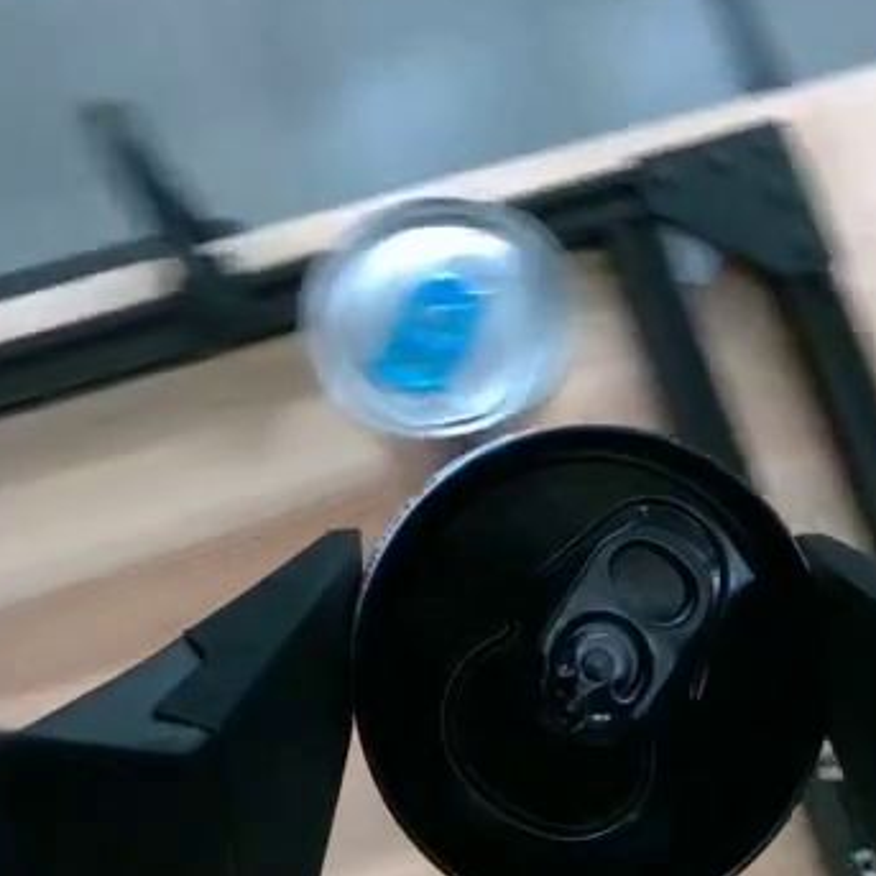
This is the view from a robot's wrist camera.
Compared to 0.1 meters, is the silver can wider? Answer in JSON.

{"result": false}

